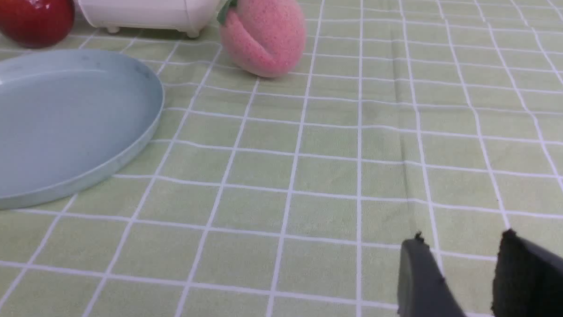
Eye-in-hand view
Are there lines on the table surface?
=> Yes, the surface has a grid of pale lines.
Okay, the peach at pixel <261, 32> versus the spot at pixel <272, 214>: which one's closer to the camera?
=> The spot at pixel <272, 214>.
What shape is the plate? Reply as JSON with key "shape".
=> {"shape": "round"}
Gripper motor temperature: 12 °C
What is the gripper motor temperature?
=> 12 °C
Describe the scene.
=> A pale green surface with a grid of white lines fills most of the view. Along the far edge are a pink peach-like fruit, part of a white object and a shiny dark red round item, with a grey-blue plate at the left. Dark gripper fingertips show at the lower right.
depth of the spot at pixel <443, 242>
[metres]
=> 0.26m.
